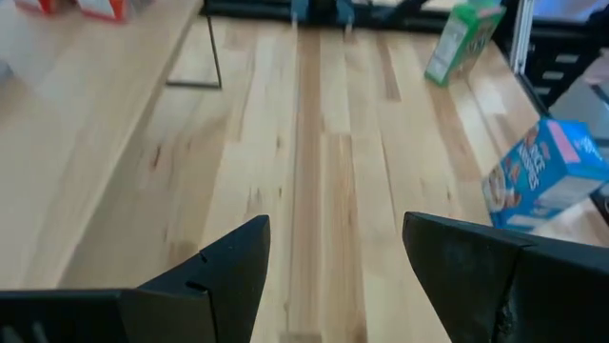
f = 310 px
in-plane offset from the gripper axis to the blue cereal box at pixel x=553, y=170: 8.9 inches right / 1.6 inches down
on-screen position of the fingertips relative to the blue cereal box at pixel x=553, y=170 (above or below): below
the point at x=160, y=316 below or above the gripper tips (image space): below
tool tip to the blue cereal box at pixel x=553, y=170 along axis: 7.2 inches
